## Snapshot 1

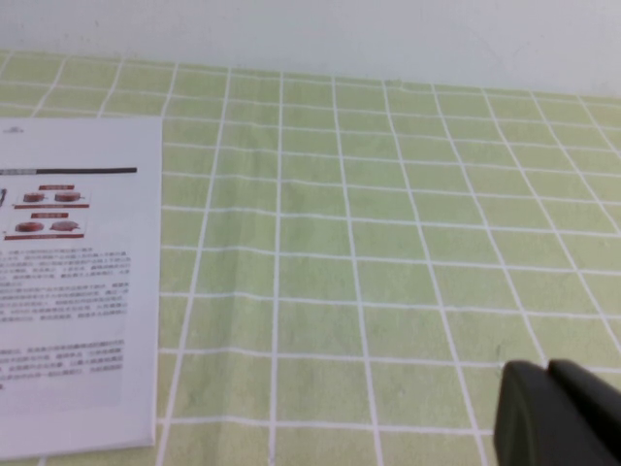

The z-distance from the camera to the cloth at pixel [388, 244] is 0.383 m.
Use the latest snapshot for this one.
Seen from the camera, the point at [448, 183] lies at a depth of 0.447 m.
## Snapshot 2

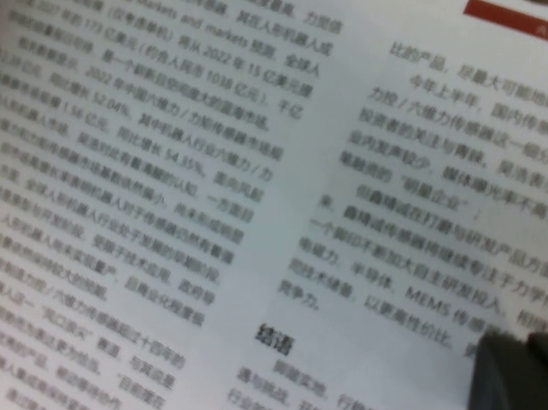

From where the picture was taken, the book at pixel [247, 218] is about 0.143 m away.
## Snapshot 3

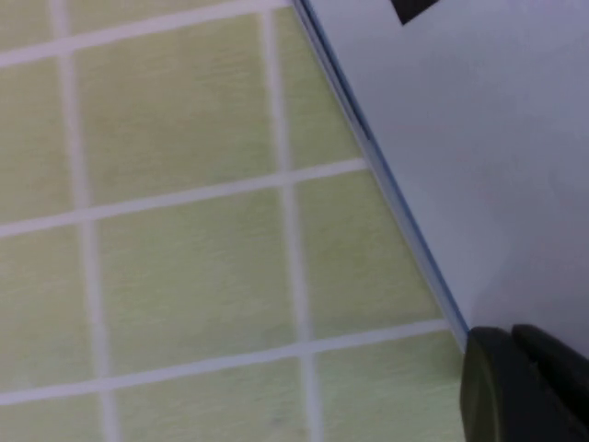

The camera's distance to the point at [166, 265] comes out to 0.157 m.
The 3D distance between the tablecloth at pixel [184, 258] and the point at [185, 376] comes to 0.033 m.
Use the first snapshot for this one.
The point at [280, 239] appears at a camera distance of 0.376 m.
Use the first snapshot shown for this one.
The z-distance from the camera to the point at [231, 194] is 0.406 m.
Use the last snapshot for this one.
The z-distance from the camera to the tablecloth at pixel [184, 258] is 0.157 m.
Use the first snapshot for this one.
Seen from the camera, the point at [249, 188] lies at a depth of 0.413 m.
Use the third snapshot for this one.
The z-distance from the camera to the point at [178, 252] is 0.157 m.
